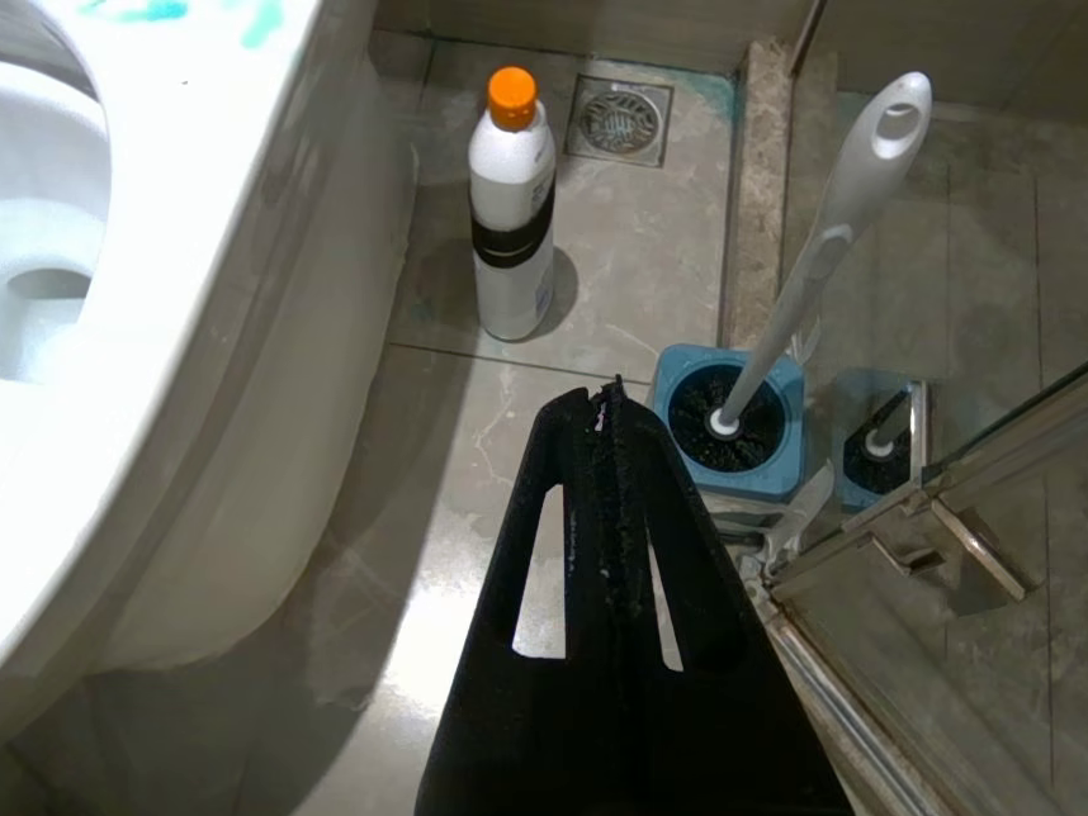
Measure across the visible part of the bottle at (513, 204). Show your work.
Actual span ≈ 6.3 cm
Opposite edges: (469, 204), (554, 204)
Apparent span = 554 − 469 = 85 px
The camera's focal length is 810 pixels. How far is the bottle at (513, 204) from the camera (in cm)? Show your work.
Depth = focal length × actual span ÷ apparent span = 810 × 6.3 ÷ 85 = 60.0 cm
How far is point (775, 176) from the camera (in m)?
0.781
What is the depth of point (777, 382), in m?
0.566
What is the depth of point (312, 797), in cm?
63.0
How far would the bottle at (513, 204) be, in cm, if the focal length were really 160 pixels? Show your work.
Depth = focal length × actual span ÷ apparent span = 160 × 6.3 ÷ 85 = 11.9 cm
